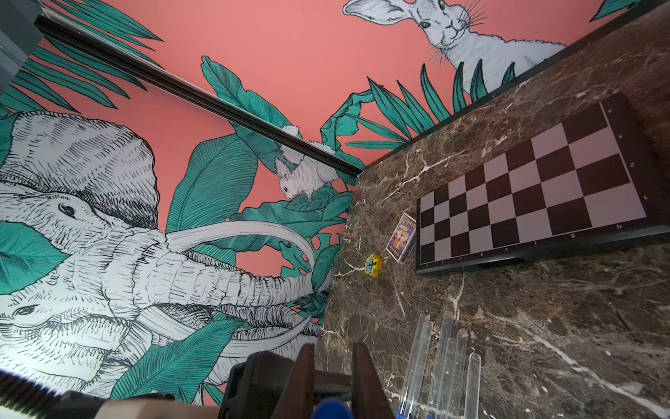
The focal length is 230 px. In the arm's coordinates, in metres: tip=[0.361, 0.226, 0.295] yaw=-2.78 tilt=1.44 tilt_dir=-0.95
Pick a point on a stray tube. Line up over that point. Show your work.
Stray tube: at (475, 360)
Spot straight below the gripper: right of the picture
Error right in the picture ≈ -0.124 m
Error up in the picture ≈ 0.071 m
Picture right, in the arm's axes = (cos(yaw), sin(yaw)) = (cos(-2.78), sin(-2.78)) = (-0.935, -0.354)
Picture up, in the arm's axes = (-sin(yaw), cos(yaw)) = (0.354, -0.935)
Move = error right * picture right + error up * picture up = -0.124 * (-0.935, -0.354) + 0.071 * (0.354, -0.935) = (0.141, -0.022) m
New position = tip + move = (0.361, 0.226) + (0.141, -0.022) = (0.502, 0.204) m
Length of the move = sqrt(0.141^2 + (-0.022)^2) = 0.143 m
Lined up before moving (within 0.02 m)? 0.143 >= 0.02, so no
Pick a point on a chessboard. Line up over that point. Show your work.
Chessboard: at (571, 192)
Spot straight below the gripper: right of the picture
Error right in the picture ≈ 0.072 m (measured parallel to the ground, though from here the point appears left of the landing spot)
Error up in the picture ≈ 0.166 m
Picture right, in the arm's axes = (cos(yaw), sin(yaw)) = (cos(-2.78), sin(-2.78)) = (-0.935, -0.354)
Picture up, in the arm's axes = (-sin(yaw), cos(yaw)) = (0.354, -0.935)
Move = error right * picture right + error up * picture up = 0.072 * (-0.935, -0.354) + 0.166 * (0.354, -0.935) = (-0.009, -0.181) m
New position = tip + move = (0.361, 0.226) + (-0.009, -0.181) = (0.352, 0.045) m
Length of the move = sqrt((-0.009)^2 + (-0.181)^2) = 0.181 m
Lined up before moving (within 0.02 m)? 0.181 >= 0.02, so no
